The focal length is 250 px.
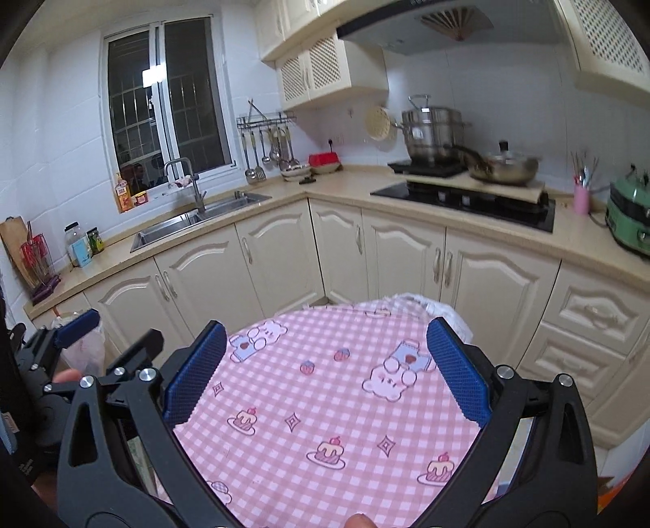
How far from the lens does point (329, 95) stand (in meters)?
1.335

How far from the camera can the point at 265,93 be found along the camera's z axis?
1.580 meters

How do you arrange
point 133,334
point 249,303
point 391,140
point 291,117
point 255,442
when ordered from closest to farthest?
1. point 255,442
2. point 133,334
3. point 249,303
4. point 391,140
5. point 291,117

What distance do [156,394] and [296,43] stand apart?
183.3cm

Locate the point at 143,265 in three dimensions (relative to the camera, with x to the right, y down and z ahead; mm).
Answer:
(-833, 65, 915)

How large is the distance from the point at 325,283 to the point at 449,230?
0.973 meters

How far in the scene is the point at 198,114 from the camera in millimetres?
1416

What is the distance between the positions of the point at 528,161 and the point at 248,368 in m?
1.017

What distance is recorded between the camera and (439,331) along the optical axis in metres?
0.102

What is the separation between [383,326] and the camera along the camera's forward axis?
0.480 metres

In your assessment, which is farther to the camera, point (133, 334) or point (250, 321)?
point (250, 321)

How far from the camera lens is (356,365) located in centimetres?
40.4

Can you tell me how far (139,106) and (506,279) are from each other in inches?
86.03

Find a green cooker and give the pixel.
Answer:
(630,219)

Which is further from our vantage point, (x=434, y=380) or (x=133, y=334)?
(x=133, y=334)

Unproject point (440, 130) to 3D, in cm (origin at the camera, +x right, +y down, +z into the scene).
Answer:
(45.9, -48.7, 85.6)

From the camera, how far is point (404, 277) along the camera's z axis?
3.333 ft

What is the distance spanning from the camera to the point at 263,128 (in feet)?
5.442
